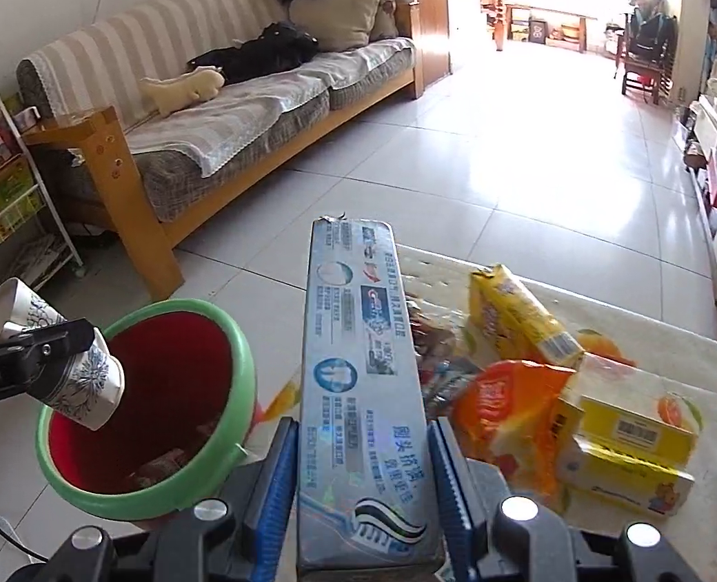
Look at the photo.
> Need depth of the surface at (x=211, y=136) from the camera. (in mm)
1139 mm
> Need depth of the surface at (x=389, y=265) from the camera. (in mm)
157 mm
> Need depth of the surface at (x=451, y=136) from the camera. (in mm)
1841 mm
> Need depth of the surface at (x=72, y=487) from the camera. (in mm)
270 mm
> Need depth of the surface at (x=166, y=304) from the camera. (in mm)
439 mm
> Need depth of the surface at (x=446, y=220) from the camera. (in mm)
1340 mm
